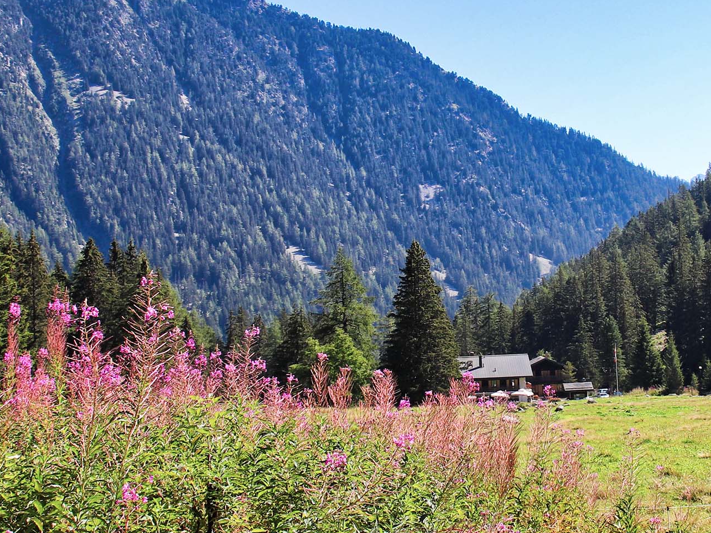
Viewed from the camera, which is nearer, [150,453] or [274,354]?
[150,453]

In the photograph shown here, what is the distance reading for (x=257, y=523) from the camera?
540cm

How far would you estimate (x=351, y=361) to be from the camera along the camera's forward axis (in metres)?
51.0

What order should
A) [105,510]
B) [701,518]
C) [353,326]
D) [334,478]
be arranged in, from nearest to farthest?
[105,510]
[334,478]
[701,518]
[353,326]

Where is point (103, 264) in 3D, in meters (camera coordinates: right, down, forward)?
(-20.60, -0.19, 62.86)

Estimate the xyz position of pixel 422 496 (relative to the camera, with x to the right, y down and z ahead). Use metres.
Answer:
(0.61, 2.02, 6.28)

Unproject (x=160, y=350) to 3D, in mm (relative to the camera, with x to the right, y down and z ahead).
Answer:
(-1490, 663, 5840)

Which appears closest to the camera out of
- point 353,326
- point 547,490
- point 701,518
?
point 547,490

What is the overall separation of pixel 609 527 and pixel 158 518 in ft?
17.9

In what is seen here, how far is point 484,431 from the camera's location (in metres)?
8.73

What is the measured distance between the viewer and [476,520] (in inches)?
264

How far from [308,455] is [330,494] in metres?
0.52

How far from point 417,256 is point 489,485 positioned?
133ft

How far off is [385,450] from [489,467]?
1.73m

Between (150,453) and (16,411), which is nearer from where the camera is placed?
(150,453)

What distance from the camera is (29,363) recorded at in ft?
26.1

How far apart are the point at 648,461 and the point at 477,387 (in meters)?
12.1

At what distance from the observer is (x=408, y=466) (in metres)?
6.63

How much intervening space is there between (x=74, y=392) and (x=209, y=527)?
152 cm

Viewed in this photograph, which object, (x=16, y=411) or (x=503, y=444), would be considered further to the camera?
(x=503, y=444)

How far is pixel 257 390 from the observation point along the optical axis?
7829 mm

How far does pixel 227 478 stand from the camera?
5510mm

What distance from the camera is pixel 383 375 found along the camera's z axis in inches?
355
